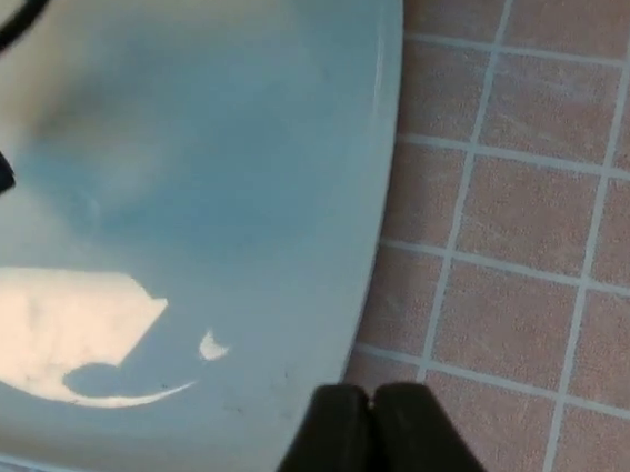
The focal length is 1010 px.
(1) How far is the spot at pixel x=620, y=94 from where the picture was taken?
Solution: 14.0 inches
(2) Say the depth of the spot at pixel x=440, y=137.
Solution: 14.7 inches
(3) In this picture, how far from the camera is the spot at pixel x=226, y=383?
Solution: 14.9 inches
